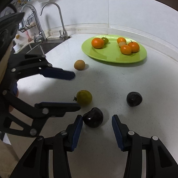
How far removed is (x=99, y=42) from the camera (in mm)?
237

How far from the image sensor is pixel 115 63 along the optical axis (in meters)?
0.212

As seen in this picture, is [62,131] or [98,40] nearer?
[62,131]

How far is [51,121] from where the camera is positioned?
14.0 centimetres

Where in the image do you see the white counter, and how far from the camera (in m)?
(157,109), 0.122 m

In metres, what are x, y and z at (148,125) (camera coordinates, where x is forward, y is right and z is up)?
(0.110, 0.103, -0.063)

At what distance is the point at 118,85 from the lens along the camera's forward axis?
0.552 ft

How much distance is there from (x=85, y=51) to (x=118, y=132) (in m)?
0.227

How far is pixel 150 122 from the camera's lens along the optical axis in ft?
0.367

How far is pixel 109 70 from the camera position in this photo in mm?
197

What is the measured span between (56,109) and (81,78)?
0.111 m

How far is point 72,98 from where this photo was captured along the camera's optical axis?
0.537ft

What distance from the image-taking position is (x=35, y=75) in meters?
0.232

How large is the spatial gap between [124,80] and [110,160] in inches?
6.21

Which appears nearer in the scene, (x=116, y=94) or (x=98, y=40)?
(x=116, y=94)

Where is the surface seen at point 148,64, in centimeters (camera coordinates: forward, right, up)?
(20.3, 18.1, 8.1)

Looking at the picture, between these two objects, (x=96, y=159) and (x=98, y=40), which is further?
(x=98, y=40)

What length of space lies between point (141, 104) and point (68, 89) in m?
0.152
